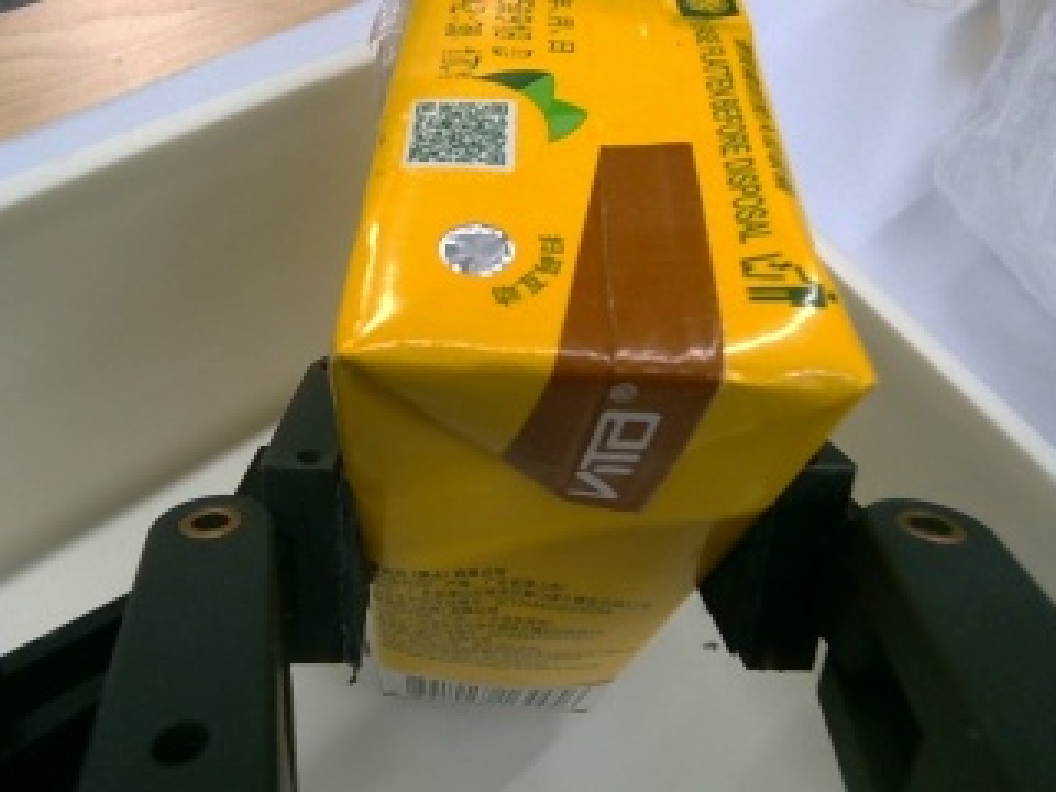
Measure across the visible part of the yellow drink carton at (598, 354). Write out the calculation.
True size: about 4.4 cm
Edges: (334, 354), (862, 354)
Size in pixels = 862 - 334 = 528 px
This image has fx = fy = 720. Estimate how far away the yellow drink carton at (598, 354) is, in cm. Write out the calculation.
Depth = focal length * true size / size in pixels = 720 * 4.4 / 528 = 6.0 cm
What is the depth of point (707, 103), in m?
0.08
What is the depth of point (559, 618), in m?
0.10
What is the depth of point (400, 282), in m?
0.06
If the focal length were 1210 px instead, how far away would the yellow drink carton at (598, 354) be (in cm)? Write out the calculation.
Depth = focal length * true size / size in pixels = 1210 * 4.4 / 528 = 10.1 cm
